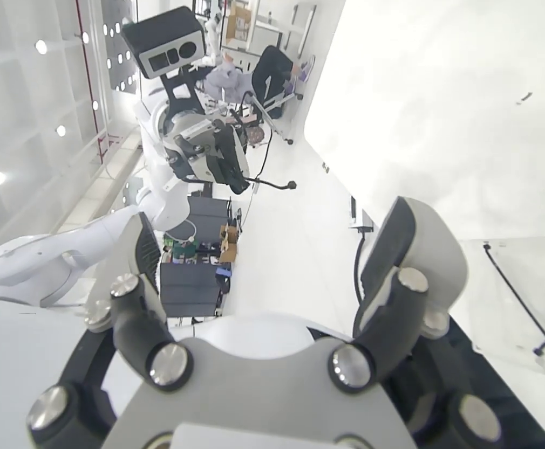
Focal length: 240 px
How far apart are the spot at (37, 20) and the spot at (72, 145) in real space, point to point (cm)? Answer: 234.2 cm
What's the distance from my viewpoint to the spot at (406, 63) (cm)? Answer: 33.9 cm
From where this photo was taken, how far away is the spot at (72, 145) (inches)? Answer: 202.5 in
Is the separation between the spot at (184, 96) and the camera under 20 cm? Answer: No
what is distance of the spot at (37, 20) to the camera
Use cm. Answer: 372.3 cm
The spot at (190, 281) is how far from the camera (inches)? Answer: 178.2 in
